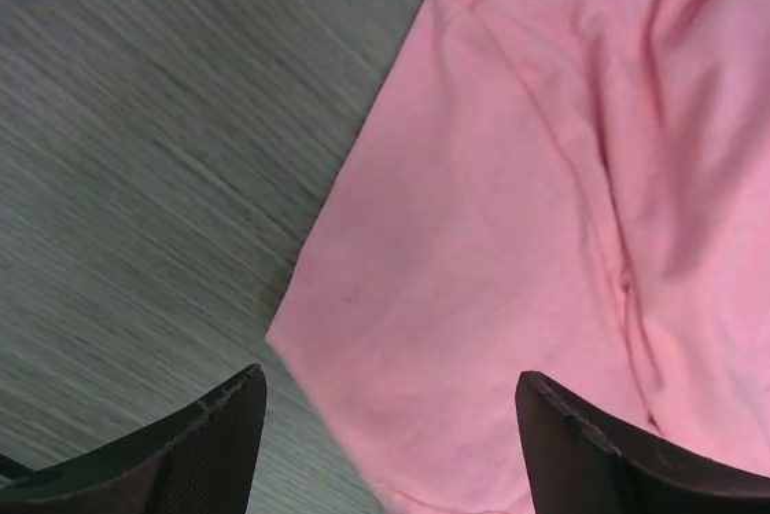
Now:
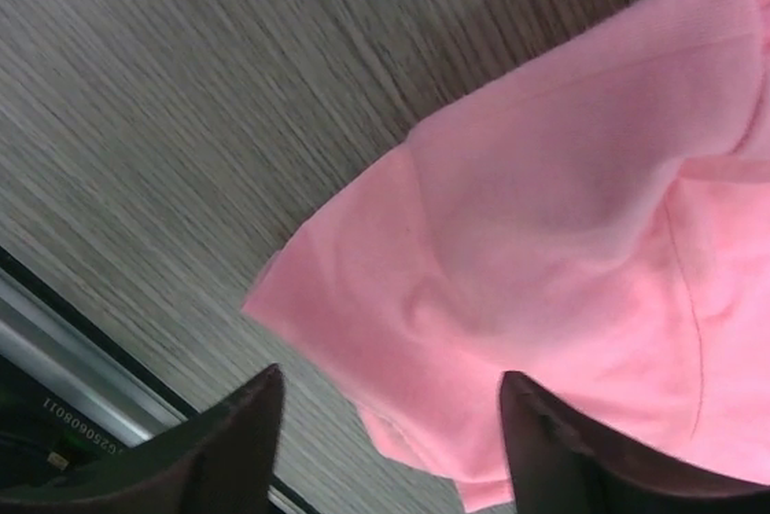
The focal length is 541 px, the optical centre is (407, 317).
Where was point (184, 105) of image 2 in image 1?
[49, 242]
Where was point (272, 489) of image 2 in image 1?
out of view
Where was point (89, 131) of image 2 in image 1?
out of view
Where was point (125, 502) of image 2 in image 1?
on the gripper
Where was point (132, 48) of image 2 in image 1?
out of view
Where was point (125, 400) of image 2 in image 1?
out of view
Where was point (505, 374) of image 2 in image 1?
on the gripper
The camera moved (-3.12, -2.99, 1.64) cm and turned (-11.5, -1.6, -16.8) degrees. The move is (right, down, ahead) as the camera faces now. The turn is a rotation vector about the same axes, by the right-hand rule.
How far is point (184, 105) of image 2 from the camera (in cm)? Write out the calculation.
In image 1: (49, 242)
Lens distortion: small
Corrected for the turn = (49, 242) rotated by (11.5, 1.6, 16.8) degrees = (101, 24)
Parallax in x = 101 - 184 = -83 px
Pixels from centre = 101 - 407 = -306 px
Depth = (focal length · move right - pixels from centre · move ahead) / parallax = (541 · (-3.12) - (-306) · 1.64) / (-83) = (-1687.92 - (-501.84)) / (-83) = -1186.08 / (-83) = 14.3 cm
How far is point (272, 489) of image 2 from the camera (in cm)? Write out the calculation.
In image 1: out of view, so can't triangulate
Depth ≈ 21.9 cm
